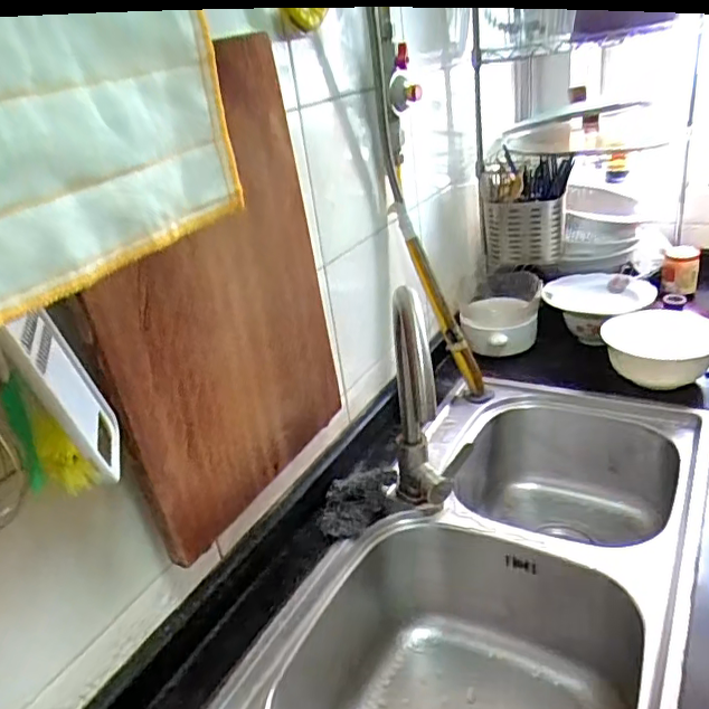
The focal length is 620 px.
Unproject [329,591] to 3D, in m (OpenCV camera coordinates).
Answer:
(-0.032, 0.299, 0.789)

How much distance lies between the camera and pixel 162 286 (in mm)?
558

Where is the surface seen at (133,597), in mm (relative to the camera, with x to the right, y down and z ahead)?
(-229, 252, 648)

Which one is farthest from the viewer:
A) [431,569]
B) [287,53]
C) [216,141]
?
[431,569]

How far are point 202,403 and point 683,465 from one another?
2.646ft

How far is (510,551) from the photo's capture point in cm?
86.1

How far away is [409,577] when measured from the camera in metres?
0.907

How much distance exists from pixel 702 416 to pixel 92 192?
988mm

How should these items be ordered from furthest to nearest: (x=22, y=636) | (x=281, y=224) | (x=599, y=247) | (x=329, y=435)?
(x=599, y=247) > (x=329, y=435) > (x=281, y=224) > (x=22, y=636)

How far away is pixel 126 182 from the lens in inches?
14.36

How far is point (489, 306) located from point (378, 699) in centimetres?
83.4

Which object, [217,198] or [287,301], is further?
[287,301]

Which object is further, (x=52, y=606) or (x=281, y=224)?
(x=281, y=224)

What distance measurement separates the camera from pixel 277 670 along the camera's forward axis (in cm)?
69.5

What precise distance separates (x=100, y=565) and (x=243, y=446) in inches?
7.05

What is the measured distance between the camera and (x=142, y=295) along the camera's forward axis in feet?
1.771

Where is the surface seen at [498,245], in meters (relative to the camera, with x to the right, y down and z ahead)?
(0.333, -0.253, 1.448)

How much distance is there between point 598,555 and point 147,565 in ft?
1.780

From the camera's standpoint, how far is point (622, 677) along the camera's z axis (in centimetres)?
83.2

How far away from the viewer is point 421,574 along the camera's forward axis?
0.907 metres

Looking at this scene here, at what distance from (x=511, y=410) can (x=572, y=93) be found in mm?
825

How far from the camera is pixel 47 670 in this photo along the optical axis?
570mm

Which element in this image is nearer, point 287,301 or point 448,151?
point 287,301
